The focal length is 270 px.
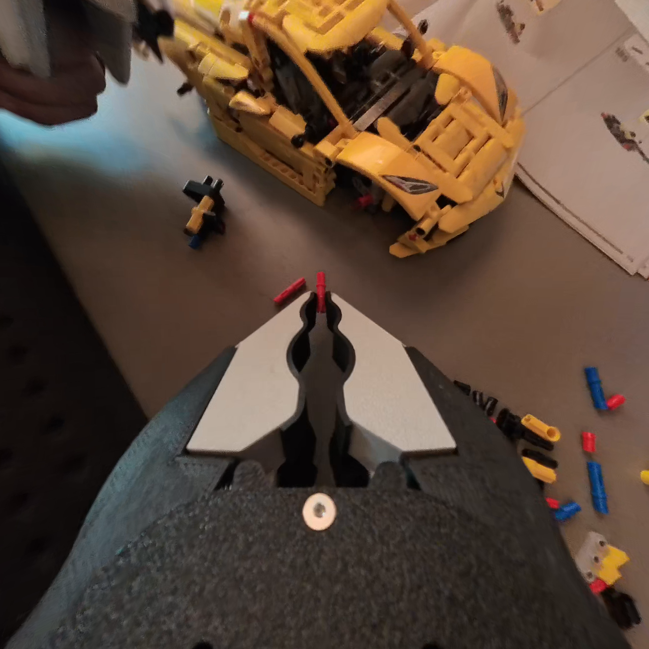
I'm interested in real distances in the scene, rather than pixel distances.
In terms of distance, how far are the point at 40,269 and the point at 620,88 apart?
1.453 feet

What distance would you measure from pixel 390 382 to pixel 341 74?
0.639 feet

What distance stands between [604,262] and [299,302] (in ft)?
0.692

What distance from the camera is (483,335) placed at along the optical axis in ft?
0.551

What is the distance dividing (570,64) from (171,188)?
0.330m

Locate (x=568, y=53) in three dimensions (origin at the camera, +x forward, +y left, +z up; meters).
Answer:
(0.222, -0.199, 0.221)

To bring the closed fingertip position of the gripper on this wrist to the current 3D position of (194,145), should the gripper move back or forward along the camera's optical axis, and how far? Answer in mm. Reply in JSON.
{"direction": "forward", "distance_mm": 50}

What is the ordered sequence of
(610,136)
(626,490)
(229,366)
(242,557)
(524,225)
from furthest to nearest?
(610,136)
(524,225)
(626,490)
(229,366)
(242,557)

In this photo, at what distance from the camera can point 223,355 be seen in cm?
9.2

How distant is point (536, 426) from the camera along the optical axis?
0.147 m

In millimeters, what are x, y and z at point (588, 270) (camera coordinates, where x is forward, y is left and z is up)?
(181, -175, 36)

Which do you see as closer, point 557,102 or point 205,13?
point 205,13

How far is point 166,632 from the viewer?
0.122 feet

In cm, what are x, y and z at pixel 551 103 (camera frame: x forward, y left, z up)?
(21.3, -17.7, 17.3)

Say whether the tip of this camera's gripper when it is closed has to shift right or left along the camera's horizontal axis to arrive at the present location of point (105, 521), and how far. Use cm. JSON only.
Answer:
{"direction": "left", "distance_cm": 4.1}

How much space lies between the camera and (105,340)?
162 millimetres

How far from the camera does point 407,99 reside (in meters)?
0.161

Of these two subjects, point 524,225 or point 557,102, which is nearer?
point 524,225

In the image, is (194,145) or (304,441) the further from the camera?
(194,145)

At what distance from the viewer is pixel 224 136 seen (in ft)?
0.646

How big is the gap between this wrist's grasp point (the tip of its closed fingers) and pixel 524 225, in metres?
0.155

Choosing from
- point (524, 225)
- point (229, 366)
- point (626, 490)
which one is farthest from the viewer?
point (524, 225)

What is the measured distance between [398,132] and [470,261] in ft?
0.297

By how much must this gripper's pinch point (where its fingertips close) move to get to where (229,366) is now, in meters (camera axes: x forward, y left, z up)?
(-0.065, 0.030, -0.029)

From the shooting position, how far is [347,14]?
144mm

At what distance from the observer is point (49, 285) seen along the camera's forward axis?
160 millimetres

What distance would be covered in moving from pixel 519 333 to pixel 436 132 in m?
0.129
